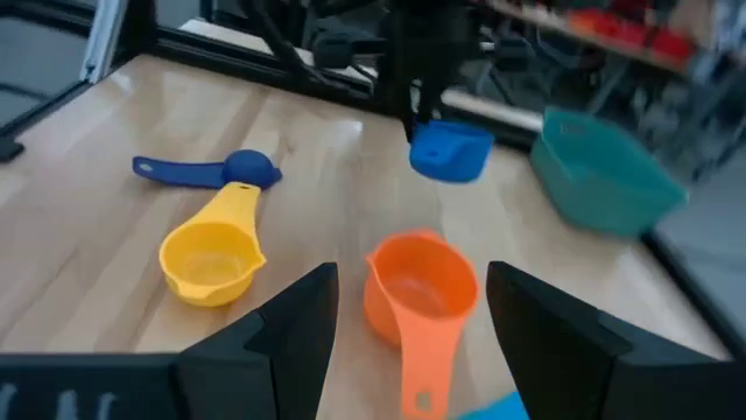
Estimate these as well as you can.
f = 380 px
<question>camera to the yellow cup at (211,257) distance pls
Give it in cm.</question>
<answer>29.0cm</answer>
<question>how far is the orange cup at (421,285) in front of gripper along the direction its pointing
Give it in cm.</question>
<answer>18.6cm</answer>
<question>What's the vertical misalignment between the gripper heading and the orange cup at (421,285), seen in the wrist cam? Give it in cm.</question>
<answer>down: 11.7cm</answer>
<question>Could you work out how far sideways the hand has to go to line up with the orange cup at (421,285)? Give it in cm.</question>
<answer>right: 2.9cm</answer>
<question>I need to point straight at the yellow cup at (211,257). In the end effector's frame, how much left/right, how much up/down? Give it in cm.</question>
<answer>left: 13.7cm and down: 7.9cm</answer>
